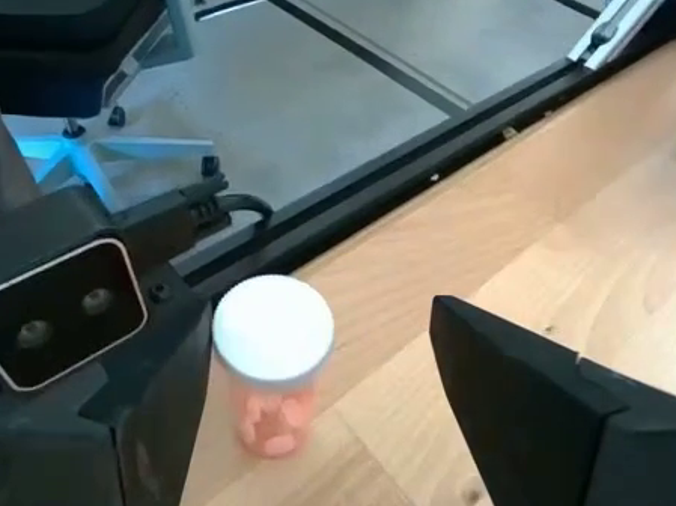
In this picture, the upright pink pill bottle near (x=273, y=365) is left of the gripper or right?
It's left for the upright pink pill bottle near (x=273, y=365).
